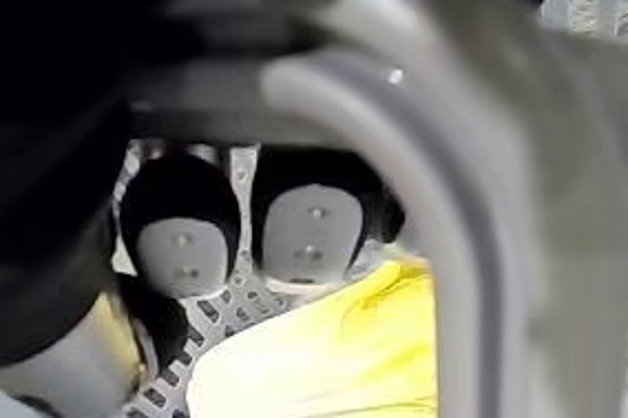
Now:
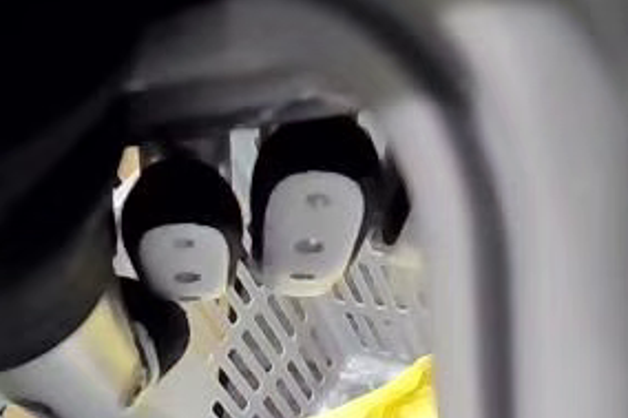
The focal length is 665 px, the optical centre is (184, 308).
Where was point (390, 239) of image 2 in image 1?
on the gripper
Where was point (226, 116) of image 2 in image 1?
on the gripper
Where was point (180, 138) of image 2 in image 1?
on the gripper
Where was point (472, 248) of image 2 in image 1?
on the gripper
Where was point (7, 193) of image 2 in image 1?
on the gripper
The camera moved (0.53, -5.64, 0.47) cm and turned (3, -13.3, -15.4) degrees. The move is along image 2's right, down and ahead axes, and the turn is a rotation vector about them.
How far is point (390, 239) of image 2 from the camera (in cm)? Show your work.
In image 1: it moves with the camera, so can't triangulate
Estimated depth ≈ 11.3 cm
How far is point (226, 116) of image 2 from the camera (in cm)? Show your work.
In image 1: it moves with the camera, so can't triangulate
Estimated depth ≈ 6.7 cm
